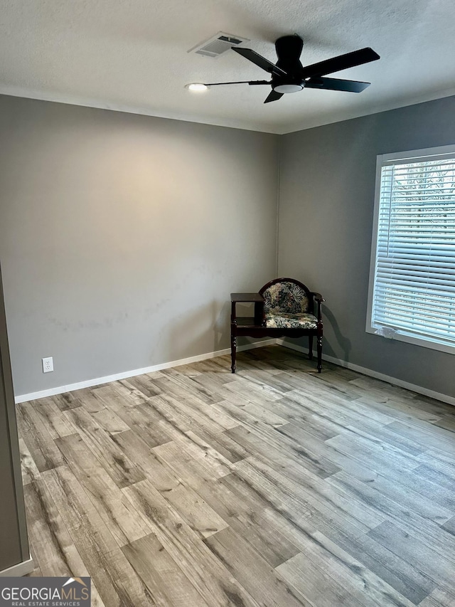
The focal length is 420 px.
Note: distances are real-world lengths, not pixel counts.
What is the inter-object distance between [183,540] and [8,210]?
2672 mm

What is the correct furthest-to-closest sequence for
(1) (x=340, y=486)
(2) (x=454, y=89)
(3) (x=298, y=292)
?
1. (3) (x=298, y=292)
2. (2) (x=454, y=89)
3. (1) (x=340, y=486)

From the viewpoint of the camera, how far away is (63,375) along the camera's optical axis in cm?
367

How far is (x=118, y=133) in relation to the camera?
3664 millimetres

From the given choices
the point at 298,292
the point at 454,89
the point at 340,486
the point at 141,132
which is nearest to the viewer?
the point at 340,486

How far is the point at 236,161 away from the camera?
4.46 m

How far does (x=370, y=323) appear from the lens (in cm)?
402

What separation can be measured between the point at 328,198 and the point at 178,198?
1.54 meters

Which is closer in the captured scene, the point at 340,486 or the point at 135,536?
the point at 135,536

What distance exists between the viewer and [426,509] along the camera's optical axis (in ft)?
7.32

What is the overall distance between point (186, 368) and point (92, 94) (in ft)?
8.57

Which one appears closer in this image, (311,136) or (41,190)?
(41,190)

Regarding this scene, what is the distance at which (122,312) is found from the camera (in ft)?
12.9

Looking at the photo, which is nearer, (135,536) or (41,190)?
(135,536)

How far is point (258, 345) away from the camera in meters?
5.01

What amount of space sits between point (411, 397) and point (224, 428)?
1.70 metres

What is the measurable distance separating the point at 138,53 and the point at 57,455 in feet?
8.38

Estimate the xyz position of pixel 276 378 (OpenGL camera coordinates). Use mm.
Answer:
(478, -723, -4031)

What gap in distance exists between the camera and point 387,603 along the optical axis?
168cm

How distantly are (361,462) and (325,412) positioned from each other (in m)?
0.68

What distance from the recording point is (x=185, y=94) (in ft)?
10.9

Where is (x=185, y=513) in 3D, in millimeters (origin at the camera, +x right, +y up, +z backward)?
(-223, -1105, -2193)

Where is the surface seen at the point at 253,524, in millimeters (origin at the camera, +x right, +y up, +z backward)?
(132, -1122, -2113)
